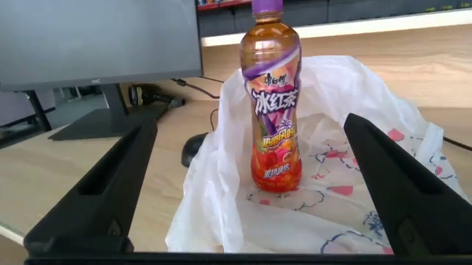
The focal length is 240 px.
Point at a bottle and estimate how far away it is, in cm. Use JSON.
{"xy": [271, 48], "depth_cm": 24.1}
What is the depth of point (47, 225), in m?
0.065
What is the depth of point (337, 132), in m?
0.383
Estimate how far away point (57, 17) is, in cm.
54.4
